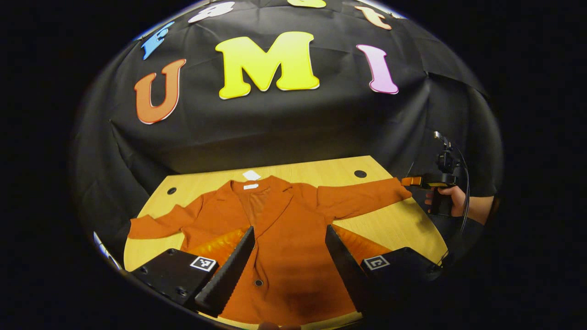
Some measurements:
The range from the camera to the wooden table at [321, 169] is 59.7 cm.
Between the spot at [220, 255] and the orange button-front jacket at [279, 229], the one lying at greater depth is the orange button-front jacket at [279, 229].
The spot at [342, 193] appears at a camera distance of 45.4 cm.
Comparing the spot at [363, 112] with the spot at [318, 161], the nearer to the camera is the spot at [363, 112].
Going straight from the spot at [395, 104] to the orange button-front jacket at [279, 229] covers 72.5 cm.
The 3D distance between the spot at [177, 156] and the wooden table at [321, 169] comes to 66.7 cm.
